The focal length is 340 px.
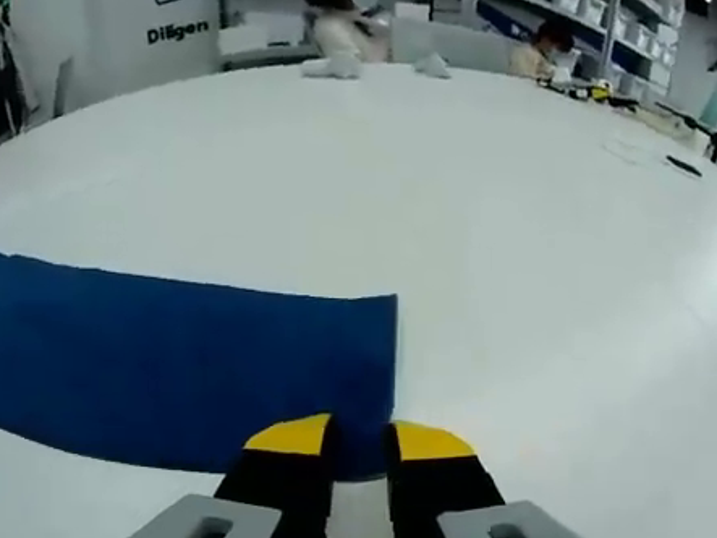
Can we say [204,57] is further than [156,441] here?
Yes

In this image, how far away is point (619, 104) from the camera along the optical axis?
80.0cm

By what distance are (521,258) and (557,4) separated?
109.97 inches

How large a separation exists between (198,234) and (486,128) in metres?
0.383

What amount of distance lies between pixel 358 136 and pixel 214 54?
1675mm

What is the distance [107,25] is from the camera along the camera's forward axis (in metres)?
1.405

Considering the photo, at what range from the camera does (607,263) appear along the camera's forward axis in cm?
20.9

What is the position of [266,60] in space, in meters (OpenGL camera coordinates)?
(-0.574, 1.300, -1.794)

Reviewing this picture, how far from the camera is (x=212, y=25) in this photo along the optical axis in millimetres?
1334

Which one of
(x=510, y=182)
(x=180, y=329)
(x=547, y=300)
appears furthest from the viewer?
(x=510, y=182)

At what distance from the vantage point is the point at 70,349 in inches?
5.33

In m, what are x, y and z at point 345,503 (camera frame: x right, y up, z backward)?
(-0.004, -0.084, -0.102)

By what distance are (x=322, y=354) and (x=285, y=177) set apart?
180 mm

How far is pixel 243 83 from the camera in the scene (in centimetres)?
60.0

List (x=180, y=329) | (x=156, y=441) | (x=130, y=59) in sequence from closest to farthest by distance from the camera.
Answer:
(x=156, y=441) < (x=180, y=329) < (x=130, y=59)

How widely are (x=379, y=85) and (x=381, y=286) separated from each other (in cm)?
53.3

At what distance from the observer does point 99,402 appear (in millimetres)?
117

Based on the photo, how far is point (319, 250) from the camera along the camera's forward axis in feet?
0.677

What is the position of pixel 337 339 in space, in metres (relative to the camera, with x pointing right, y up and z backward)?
(-0.010, -0.032, -0.154)

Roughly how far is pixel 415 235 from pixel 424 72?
0.678 m

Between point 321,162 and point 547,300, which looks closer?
point 547,300

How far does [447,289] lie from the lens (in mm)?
186
